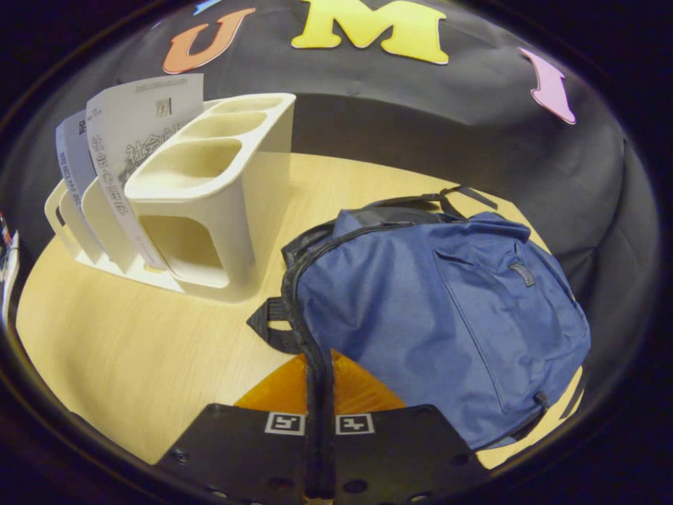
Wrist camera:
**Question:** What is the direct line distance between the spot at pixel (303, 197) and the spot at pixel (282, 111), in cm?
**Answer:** I get 20.5 cm.

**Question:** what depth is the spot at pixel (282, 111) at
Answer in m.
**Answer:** Roughly 0.224 m.

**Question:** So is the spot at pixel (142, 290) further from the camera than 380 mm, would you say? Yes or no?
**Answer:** no

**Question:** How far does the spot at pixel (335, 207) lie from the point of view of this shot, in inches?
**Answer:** Its depth is about 15.7 in.

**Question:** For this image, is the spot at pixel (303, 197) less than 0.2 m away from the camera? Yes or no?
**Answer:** no

